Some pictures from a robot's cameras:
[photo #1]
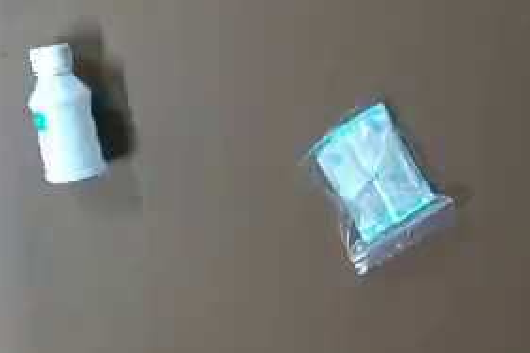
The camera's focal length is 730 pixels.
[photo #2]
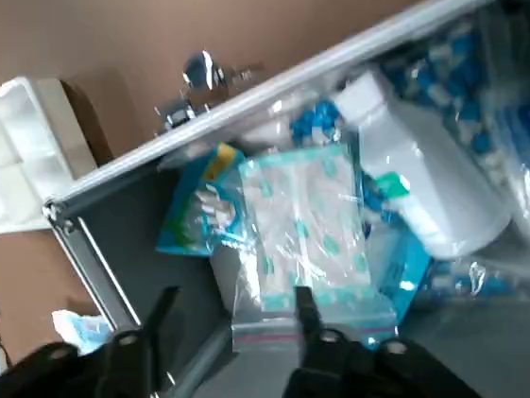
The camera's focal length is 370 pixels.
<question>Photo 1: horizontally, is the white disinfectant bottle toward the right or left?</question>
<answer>Left.</answer>
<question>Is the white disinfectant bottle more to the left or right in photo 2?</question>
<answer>Right.</answer>
